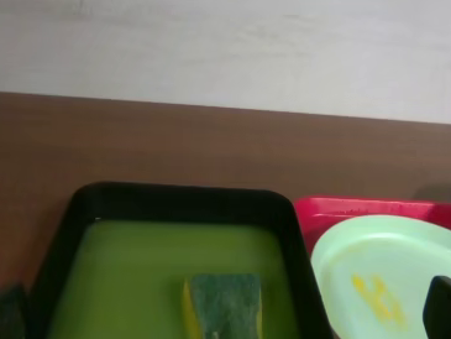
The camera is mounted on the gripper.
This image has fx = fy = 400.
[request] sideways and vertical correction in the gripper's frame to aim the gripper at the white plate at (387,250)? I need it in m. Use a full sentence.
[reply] To line the gripper up with the white plate at (387,250) in its own frame, it should move 0.144m right and 0.164m down.
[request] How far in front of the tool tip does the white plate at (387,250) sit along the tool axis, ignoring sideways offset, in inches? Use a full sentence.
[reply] Depth-wise, along the approach, the white plate at (387,250) lies in front of the fingers by 8.8in.
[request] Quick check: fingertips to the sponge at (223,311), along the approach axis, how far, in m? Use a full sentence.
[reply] In the gripper's forward direction, the gap from the tips to the sponge at (223,311) measures 0.122m.
